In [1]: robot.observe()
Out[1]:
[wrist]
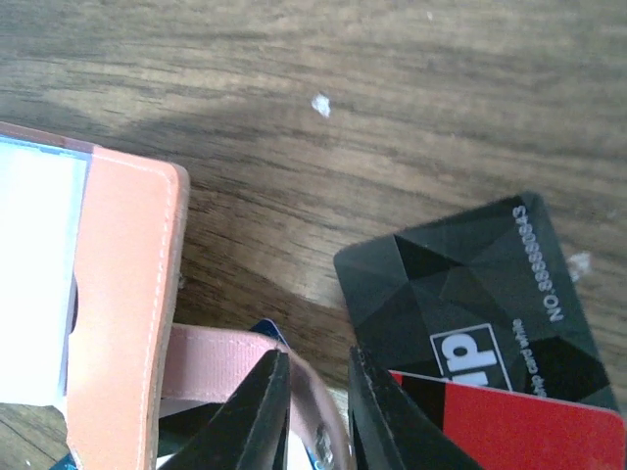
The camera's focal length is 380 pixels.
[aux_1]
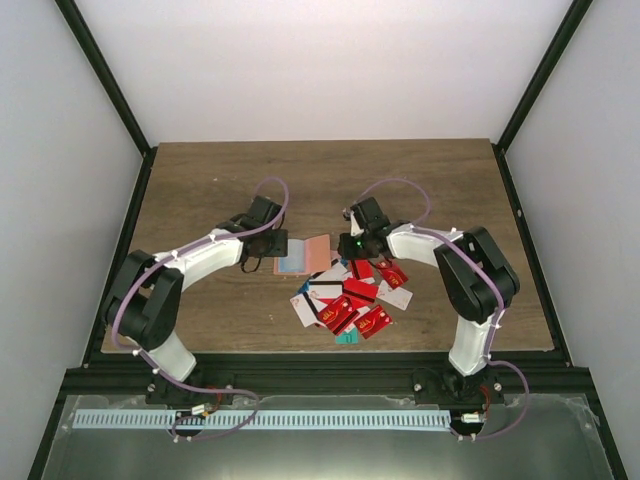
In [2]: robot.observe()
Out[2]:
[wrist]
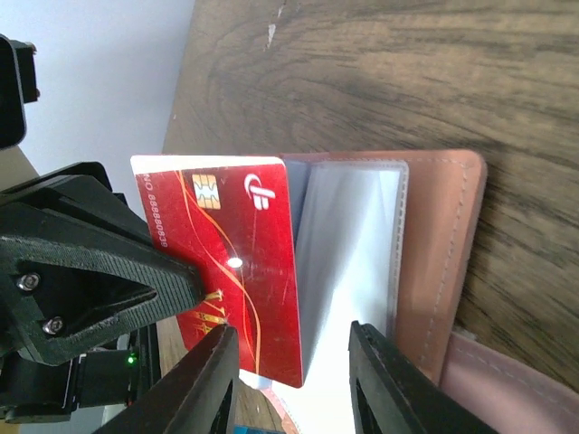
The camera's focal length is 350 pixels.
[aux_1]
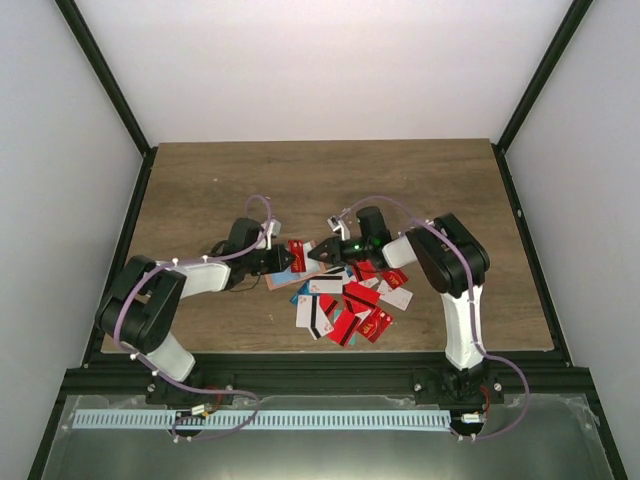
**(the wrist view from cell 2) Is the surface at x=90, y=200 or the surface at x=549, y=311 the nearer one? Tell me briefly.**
the surface at x=549, y=311

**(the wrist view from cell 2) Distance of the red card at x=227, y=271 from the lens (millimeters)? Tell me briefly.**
About 117 millimetres from the camera.

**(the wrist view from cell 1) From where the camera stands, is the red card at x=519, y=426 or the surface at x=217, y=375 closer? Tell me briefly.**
Going with the red card at x=519, y=426.

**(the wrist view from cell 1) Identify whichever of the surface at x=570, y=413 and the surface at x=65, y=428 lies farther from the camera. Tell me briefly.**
The surface at x=65, y=428, it's more distant.

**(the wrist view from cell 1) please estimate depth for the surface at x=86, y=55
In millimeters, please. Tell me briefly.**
145 millimetres.

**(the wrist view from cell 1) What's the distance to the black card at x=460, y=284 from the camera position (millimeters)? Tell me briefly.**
Close to 95 millimetres.

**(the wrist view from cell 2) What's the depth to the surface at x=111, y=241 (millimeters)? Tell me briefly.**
123 millimetres, roughly.

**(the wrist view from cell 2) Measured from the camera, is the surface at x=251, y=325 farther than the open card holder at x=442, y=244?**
yes

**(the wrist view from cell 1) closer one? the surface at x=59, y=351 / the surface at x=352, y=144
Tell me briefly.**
Going with the surface at x=352, y=144.

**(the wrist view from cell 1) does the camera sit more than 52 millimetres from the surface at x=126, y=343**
yes

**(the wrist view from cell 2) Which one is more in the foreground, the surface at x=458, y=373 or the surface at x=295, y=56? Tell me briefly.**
The surface at x=458, y=373 is closer to the camera.

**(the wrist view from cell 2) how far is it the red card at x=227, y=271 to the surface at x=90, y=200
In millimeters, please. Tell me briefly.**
I get 69 millimetres.

